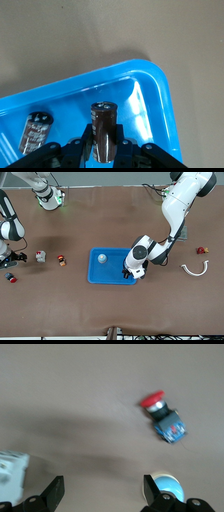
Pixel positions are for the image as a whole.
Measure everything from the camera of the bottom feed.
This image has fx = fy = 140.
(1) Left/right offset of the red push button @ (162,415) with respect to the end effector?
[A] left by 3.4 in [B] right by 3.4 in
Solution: [B] right by 3.4 in
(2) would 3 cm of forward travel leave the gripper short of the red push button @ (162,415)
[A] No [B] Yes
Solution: [B] Yes
